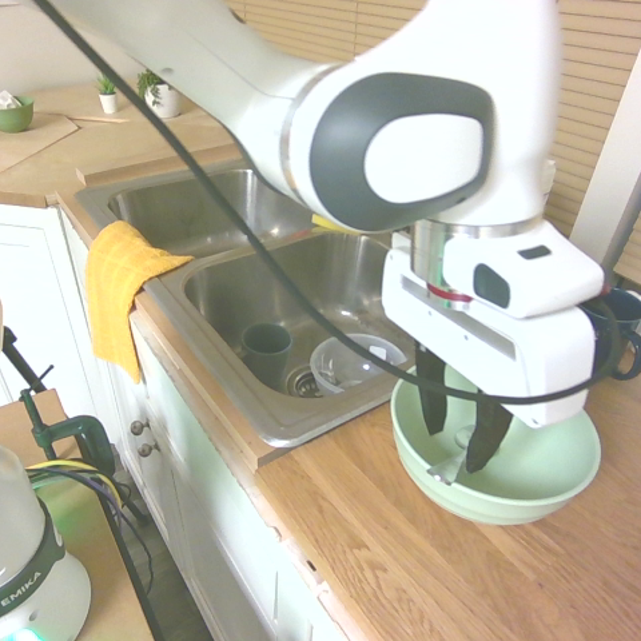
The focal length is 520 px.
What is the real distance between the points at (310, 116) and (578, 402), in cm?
24.7
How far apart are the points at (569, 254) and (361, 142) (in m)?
0.161
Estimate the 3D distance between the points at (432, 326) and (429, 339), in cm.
1.5
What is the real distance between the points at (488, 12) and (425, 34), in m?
0.034
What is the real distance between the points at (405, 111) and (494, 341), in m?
0.177
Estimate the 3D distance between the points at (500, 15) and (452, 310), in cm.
19.8
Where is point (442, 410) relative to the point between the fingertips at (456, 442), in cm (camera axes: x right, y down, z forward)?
-0.5, -2.5, 2.2
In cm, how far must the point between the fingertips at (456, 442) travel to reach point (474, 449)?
4.6
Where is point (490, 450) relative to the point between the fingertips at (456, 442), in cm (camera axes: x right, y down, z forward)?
1.2, -0.4, -4.6
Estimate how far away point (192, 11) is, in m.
0.318
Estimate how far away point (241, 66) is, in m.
0.347
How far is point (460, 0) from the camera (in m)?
0.291
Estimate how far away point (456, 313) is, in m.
0.398
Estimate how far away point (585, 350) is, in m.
0.324
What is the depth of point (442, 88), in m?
0.272
